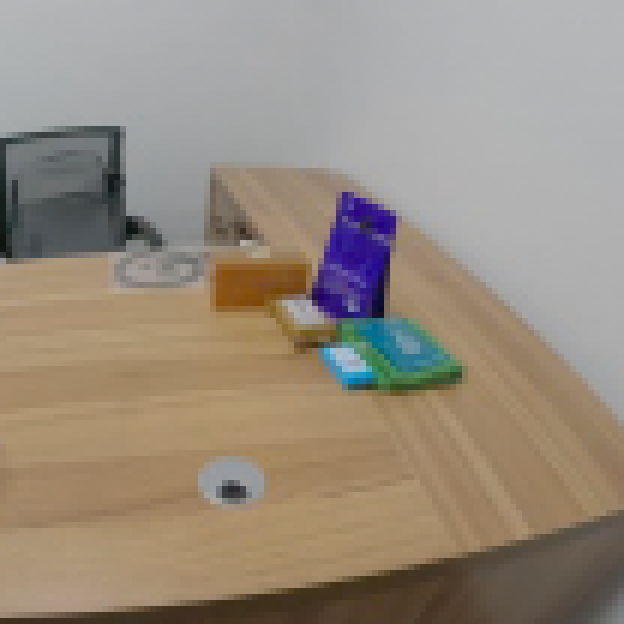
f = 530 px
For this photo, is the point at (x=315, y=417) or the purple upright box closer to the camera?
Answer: point at (x=315, y=417)
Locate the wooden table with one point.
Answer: (x=117, y=549)
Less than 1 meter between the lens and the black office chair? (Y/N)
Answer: N
